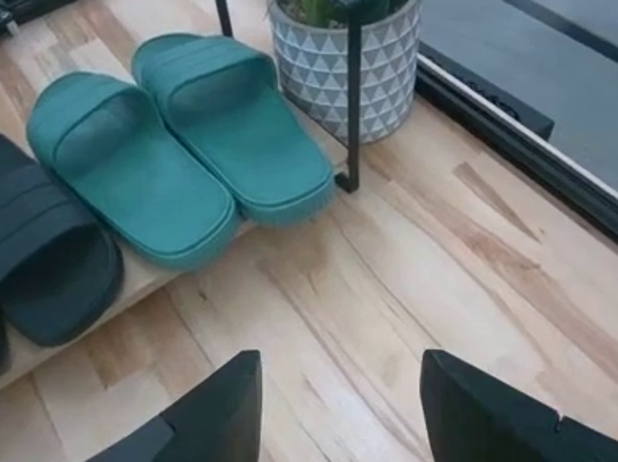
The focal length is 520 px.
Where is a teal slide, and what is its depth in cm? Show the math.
Position in the image: (205, 77)
Edges: (192, 153), (280, 93)
Size in pixels = sqrt((280 - 192)**2 + (153 - 93)**2) = 107 px
Physical size ~ 9.3 cm
Distance = focal length * physical size / size in pixels = 520 * 9.3 / 107 = 45.2 cm
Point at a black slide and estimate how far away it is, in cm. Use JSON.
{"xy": [29, 238], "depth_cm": 35.9}
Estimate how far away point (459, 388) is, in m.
0.086
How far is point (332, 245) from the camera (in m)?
0.447
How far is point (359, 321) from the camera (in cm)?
40.7
